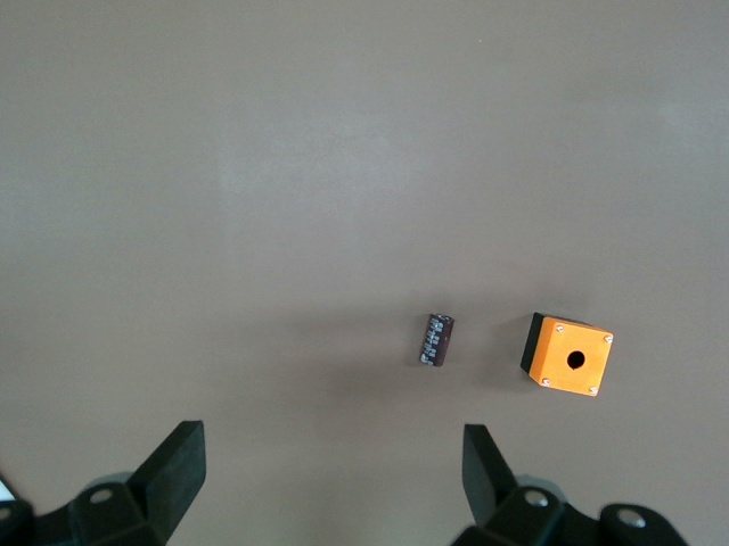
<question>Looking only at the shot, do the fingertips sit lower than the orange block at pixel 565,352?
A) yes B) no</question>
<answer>A</answer>
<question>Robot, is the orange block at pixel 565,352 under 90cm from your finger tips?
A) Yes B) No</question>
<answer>A</answer>
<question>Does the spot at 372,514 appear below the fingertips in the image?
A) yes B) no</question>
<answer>A</answer>
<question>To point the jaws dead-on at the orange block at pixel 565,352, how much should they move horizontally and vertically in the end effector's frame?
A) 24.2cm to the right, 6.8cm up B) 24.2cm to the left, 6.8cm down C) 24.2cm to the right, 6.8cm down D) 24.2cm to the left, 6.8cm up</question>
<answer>C</answer>
